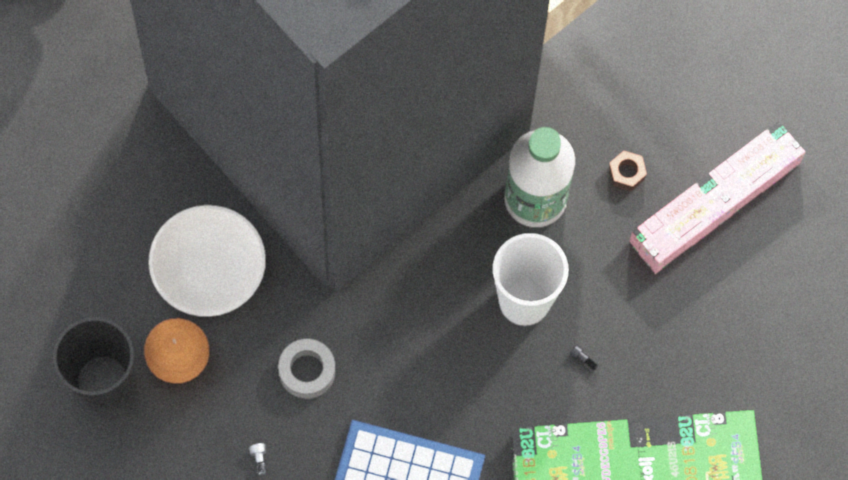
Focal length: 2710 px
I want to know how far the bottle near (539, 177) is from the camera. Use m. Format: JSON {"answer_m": 2.52}
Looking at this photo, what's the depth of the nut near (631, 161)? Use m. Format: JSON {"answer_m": 2.65}
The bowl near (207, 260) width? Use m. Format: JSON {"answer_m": 0.11}
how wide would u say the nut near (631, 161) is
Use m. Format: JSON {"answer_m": 0.04}
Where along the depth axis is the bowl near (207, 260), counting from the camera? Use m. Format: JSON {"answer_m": 2.62}
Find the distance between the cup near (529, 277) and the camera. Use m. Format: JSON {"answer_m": 2.61}
